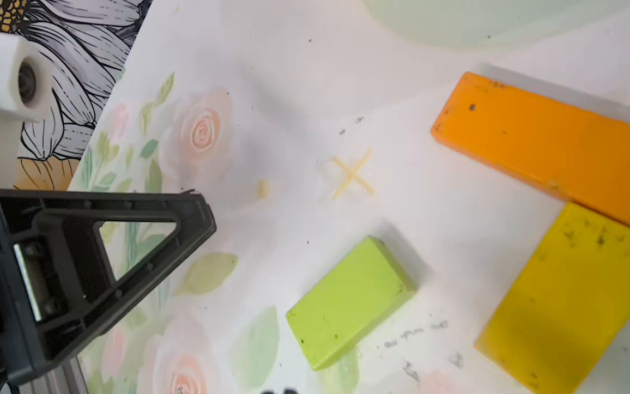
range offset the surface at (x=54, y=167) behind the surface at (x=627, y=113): 0.27 meters
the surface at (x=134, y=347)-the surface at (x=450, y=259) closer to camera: the surface at (x=450, y=259)
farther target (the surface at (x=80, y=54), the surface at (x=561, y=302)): the surface at (x=80, y=54)
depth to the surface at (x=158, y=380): 0.25 meters
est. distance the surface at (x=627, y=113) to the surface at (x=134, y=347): 0.32 meters
